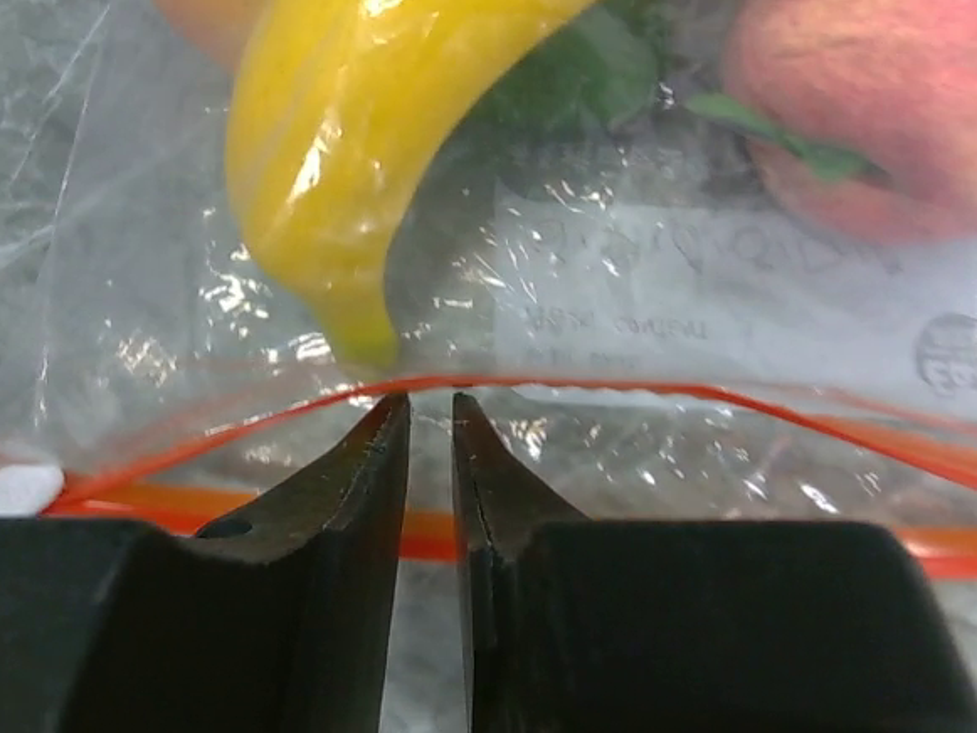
Trimming a strip off just one side edge, which side, right or left, would you crop to cut out the banana located at (389, 29) but keep the pink fruit located at (851, 47)?
=> left
If a wipe transition reveals the image starting from the right edge, is the gripper revealed before or after the pink fruit located at (851, 47)?
=> after
